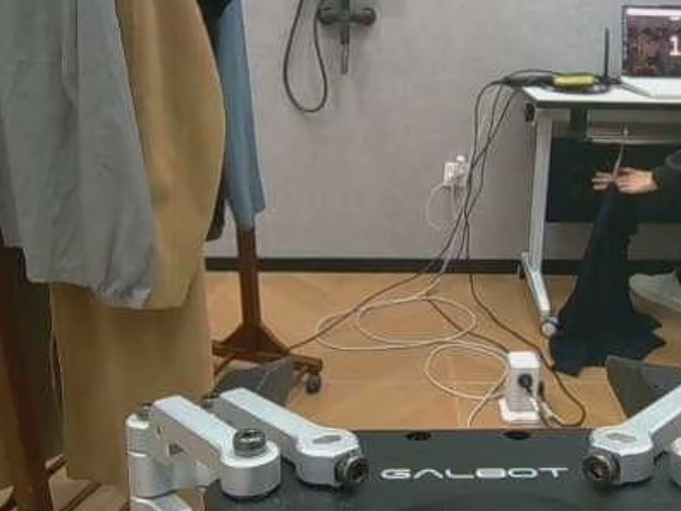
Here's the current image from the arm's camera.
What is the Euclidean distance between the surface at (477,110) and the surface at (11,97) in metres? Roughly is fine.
About 1.6 m.

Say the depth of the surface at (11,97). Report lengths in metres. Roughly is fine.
About 0.8 m.

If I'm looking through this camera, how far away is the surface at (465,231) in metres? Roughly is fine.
About 2.3 m.

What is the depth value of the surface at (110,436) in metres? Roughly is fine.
About 1.1 m.

